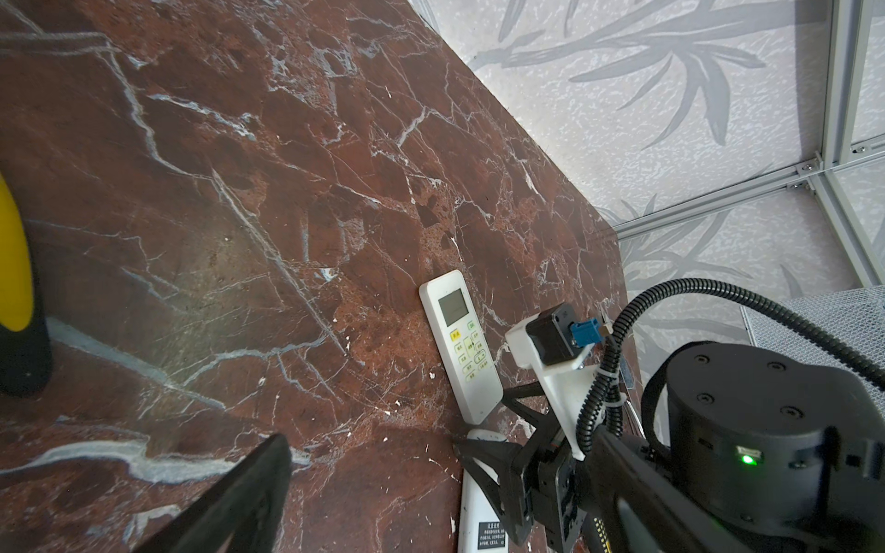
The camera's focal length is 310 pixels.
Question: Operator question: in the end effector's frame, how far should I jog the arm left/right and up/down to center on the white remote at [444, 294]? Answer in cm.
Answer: right by 0.6 centimetres, down by 5.7 centimetres

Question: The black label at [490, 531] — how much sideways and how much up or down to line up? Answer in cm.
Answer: right by 4.4 centimetres, down by 20.9 centimetres

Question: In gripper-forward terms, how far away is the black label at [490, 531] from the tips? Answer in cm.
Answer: 8.1 centimetres

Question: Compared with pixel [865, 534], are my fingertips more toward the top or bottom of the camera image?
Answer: top

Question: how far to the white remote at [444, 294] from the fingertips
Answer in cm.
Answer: 19.8 centimetres

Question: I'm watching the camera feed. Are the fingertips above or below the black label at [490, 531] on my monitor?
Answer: above

